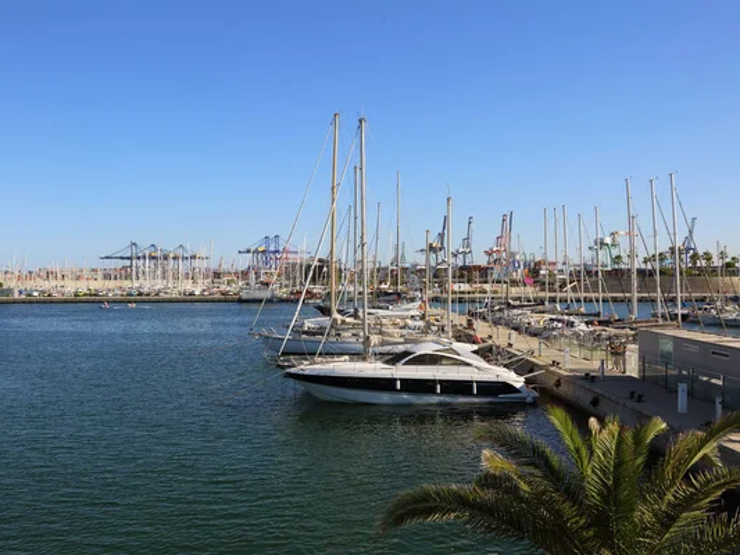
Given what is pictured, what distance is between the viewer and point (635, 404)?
2386 cm

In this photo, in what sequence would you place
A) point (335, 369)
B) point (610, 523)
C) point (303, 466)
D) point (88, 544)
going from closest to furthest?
point (610, 523) < point (88, 544) < point (303, 466) < point (335, 369)

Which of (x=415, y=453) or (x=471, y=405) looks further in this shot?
(x=471, y=405)

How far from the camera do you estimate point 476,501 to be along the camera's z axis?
31.6 feet

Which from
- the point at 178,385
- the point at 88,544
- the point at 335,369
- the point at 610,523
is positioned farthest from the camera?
the point at 178,385

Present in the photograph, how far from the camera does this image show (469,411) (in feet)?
97.8

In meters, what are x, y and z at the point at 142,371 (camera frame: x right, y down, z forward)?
(-14.47, 5.97, 43.93)

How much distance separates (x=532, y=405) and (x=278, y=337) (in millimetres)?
22271

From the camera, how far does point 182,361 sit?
4930cm

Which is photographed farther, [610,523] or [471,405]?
[471,405]

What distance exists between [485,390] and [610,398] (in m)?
6.11

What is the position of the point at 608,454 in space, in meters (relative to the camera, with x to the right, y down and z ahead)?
(3.16, 2.35, 9.32)

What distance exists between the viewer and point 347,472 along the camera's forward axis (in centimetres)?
2116

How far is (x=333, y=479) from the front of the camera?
20494 millimetres

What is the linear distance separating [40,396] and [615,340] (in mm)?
30659

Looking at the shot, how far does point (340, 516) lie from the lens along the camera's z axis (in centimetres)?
1730

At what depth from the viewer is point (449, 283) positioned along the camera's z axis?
4267 cm

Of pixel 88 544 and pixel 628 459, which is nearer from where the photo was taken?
pixel 628 459

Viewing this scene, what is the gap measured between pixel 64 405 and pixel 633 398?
24.2 m

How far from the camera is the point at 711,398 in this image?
2278 cm

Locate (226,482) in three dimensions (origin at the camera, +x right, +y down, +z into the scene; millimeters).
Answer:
(-4138, 5928, 20057)

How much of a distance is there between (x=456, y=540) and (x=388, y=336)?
30.7 meters

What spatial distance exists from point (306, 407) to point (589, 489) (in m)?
22.3
